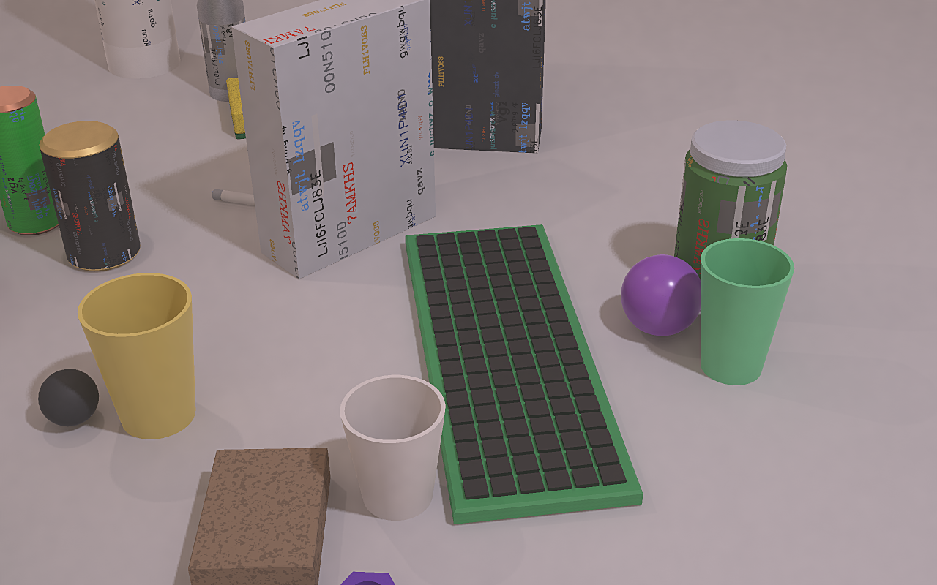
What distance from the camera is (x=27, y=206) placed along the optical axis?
105.5 centimetres

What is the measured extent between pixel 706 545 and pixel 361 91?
47.5 centimetres

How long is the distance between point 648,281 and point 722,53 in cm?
62.9

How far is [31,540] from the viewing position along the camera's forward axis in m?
0.755

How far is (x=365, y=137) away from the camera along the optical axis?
0.994 m

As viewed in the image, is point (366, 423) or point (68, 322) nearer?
point (366, 423)

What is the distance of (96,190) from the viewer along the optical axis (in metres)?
0.978

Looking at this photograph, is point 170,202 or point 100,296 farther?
point 170,202

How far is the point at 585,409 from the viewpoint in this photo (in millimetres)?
835

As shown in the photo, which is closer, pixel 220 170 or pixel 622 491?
pixel 622 491

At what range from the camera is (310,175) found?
96.9 centimetres

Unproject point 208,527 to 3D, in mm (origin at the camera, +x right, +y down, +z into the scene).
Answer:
(-166, 150, 724)

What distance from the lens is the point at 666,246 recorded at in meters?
1.053

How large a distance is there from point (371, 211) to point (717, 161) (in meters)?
0.321

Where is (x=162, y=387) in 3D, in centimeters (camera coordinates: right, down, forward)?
(-21.9, 6.8, 80.8)

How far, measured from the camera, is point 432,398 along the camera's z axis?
2.491ft

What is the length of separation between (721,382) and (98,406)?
483mm
